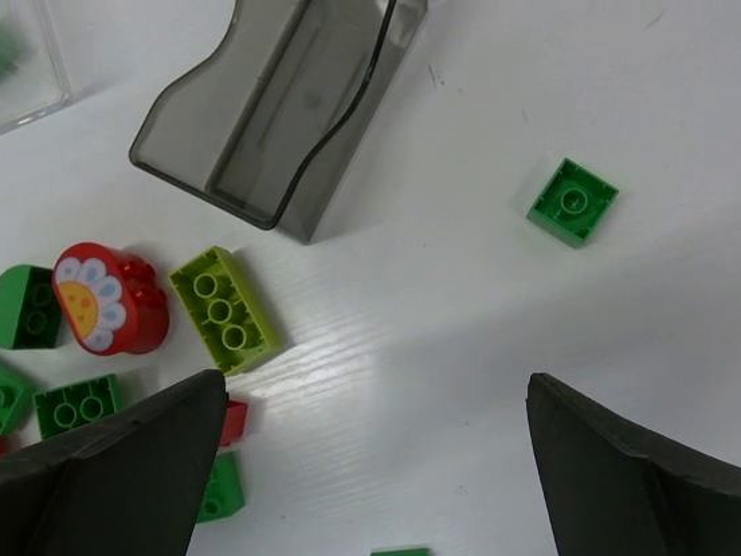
Of the dark green curved lego located at column 23, row 321 and the stray dark green square brick located at column 577, row 198, the object located closer to the end-effector's fingertips is the stray dark green square brick.
Relative to the stray dark green square brick located at column 577, row 198, the red lego located at column 112, row 301 is on the left in the image.
